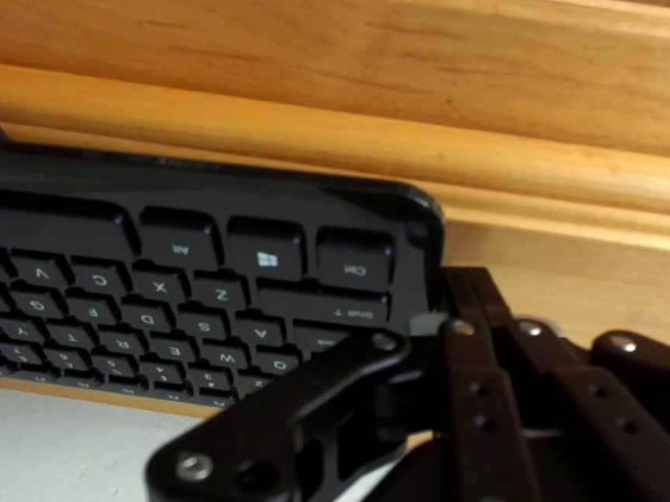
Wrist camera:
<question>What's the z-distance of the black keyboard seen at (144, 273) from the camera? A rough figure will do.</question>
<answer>Depth: 7 inches.</answer>
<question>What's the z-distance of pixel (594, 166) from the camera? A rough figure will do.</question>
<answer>Depth: 6 inches.</answer>
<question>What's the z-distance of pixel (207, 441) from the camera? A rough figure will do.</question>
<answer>Depth: 4 inches.</answer>
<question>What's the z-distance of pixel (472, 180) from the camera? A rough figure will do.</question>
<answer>Depth: 6 inches.</answer>
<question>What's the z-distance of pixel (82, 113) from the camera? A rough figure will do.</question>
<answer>Depth: 6 inches.</answer>
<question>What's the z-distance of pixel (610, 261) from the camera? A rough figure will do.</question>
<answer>Depth: 6 inches.</answer>
